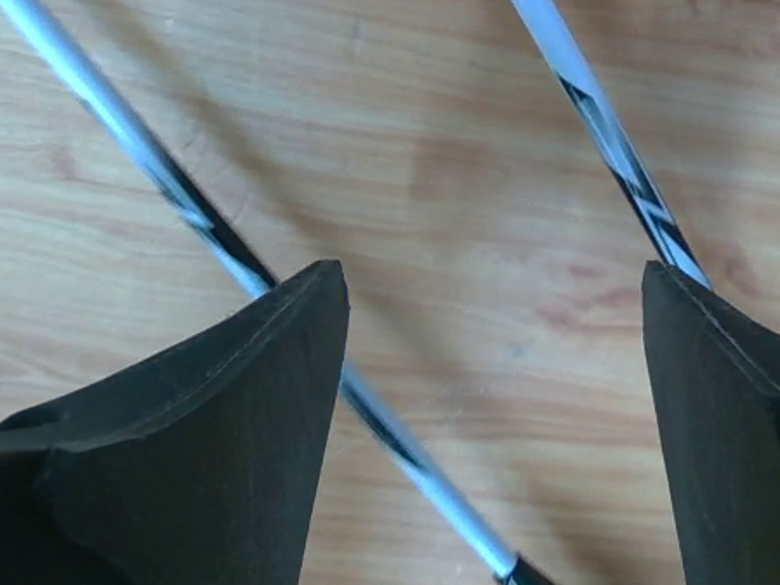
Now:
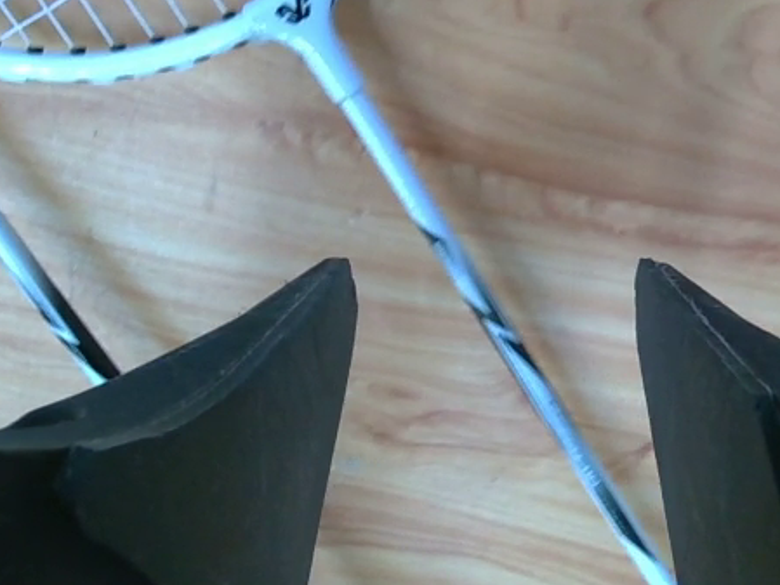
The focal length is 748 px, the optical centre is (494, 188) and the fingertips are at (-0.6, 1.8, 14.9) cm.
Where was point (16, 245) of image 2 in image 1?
[125, 113]
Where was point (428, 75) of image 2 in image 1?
out of view
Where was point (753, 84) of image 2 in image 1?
out of view
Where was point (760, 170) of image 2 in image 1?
out of view
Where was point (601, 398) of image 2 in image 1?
out of view
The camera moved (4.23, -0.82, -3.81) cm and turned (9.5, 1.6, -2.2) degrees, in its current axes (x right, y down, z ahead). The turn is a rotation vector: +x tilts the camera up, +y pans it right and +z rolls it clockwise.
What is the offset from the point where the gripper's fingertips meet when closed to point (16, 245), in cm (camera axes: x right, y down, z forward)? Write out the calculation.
Same point in image 1: (125, 113)
Lens distortion: small
Without the rotation = (125, 113) rotated by (-9.5, -1.6, 2.2) degrees = (101, 222)
Disparity in x = 101 - 16 = 85 px
Pixels from centre = 101 - 494 = -393 px
Depth = (focal length × move right - pixels from centre × move ahead) / disparity = (748 × 4.23 - (-393) × (-3.81)) / 85 = (3164.04 - 1497.33) / 85 = 1666.71 / 85 = 19.6 cm
Right of the camera = (x - centre x) × depth / focal length = (16 - 494) × 19.6 / 748 = -12.5 cm
Down from the camera = (y - centre y) × depth / focal length = (245 - 188) × 19.6 / 748 = 1.5 cm
Offset = (right, down, depth) - fingertips = (-12.5, 1.5, 19.6) - (-0.6, 1.8, 14.9) = (-11.9, -0.3, 4.7) cm
Would the fingertips close on that exact spot? no
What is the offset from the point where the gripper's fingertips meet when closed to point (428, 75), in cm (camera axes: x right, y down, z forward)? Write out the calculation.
Same point in image 1: out of view, so can't triangulate
Estimated depth ≈ 19.2 cm
Right of the camera = (x - centre x) × depth / focal length = (428 - 494) × 19.2 / 748 = -1.7 cm
Down from the camera = (y - centre y) × depth / focal length = (75 - 188) × 19.2 / 748 = -2.9 cm
Offset = (right, down, depth) - fingertips = (-1.7, -2.9, 19.2) - (-0.6, 1.8, 14.9) = (-1.1, -4.7, 4.3) cm
Would the fingertips close on that exact spot? no
